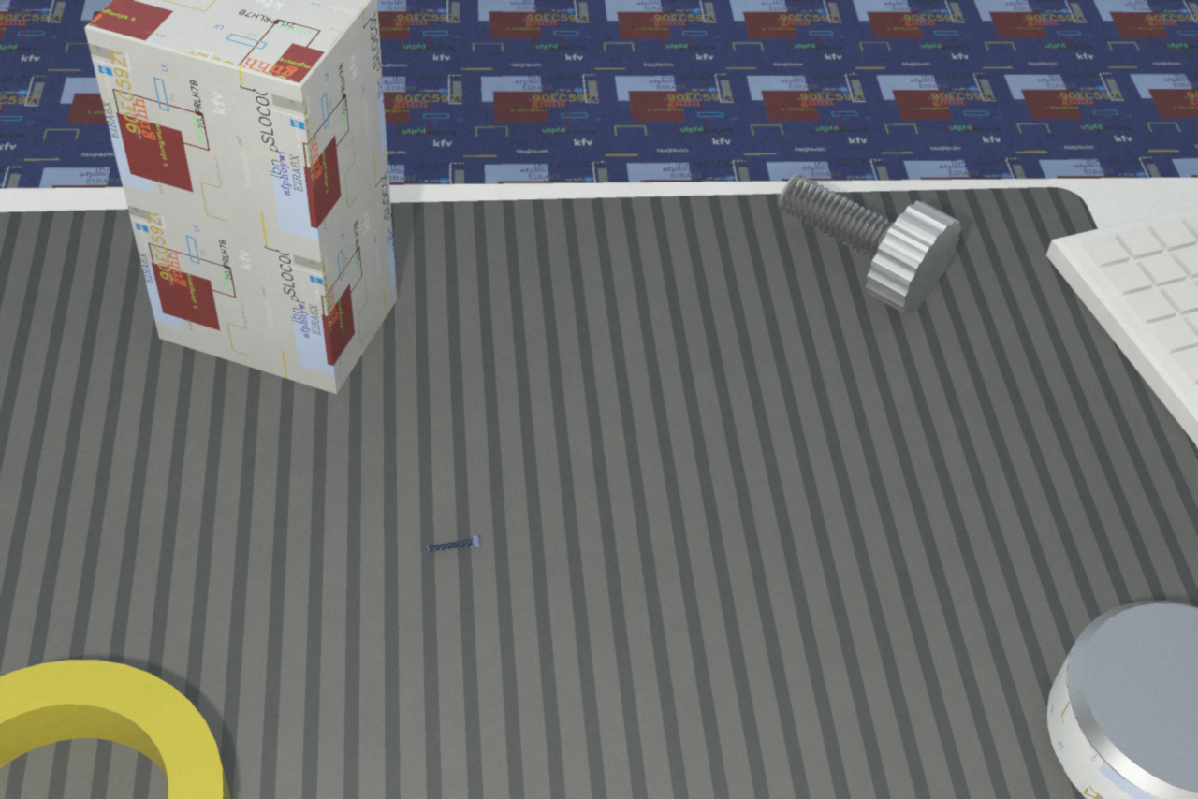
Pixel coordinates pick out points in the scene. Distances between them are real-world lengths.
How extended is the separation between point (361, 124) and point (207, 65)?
0.072m

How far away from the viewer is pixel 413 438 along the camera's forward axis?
0.639m

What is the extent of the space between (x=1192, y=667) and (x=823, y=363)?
209mm

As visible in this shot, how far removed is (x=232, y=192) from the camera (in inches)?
22.87

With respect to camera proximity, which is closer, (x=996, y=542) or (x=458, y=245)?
(x=996, y=542)

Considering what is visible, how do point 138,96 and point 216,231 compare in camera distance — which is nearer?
point 138,96

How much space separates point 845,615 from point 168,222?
31.0 cm

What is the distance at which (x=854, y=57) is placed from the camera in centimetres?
208.5

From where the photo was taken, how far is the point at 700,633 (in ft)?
1.913

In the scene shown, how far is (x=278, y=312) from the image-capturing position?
62.5 cm

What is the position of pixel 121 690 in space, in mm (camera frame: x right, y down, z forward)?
(-166, 101, 527)

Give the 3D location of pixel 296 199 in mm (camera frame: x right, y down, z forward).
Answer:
(-114, -75, 572)

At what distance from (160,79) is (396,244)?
0.597 ft

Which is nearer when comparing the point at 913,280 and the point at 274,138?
the point at 274,138

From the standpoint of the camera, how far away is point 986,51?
6.922 ft

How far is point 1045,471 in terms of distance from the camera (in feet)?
2.118

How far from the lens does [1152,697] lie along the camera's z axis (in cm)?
53.5

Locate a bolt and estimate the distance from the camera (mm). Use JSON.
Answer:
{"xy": [892, 247], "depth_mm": 674}
